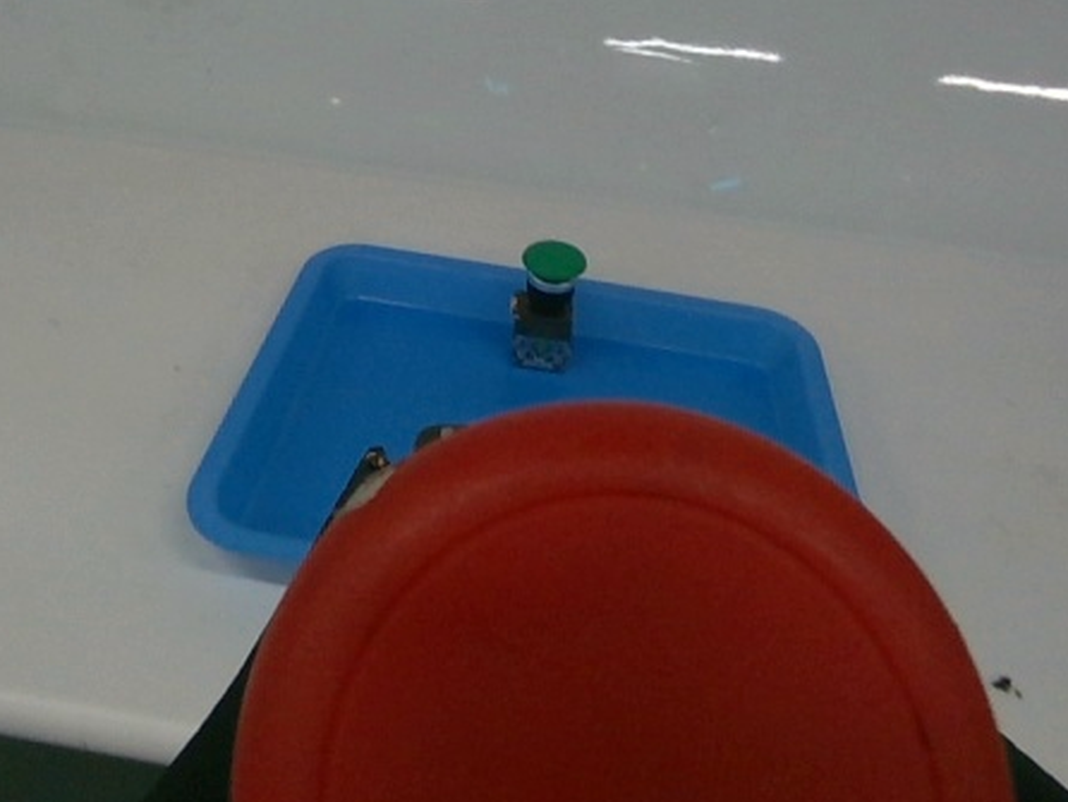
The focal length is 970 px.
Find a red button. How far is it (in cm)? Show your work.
Pixel: (621, 626)
Edge pixels: (276, 610), (947, 610)
Apparent size = 947 - 276 = 671 px
Real size ≈ 5.2 cm
Distance = focal length * real size / apparent size = 970 * 5.2 / 671 = 7.5 cm
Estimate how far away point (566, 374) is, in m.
0.595
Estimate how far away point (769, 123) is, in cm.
78.6
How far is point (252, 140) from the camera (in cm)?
83.6
